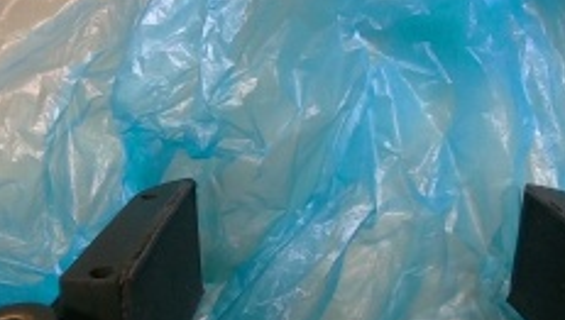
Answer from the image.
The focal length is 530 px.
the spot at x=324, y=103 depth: 5 inches
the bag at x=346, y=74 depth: 5 inches
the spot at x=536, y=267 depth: 3 inches
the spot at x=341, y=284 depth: 4 inches
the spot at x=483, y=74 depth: 5 inches
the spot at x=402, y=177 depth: 5 inches
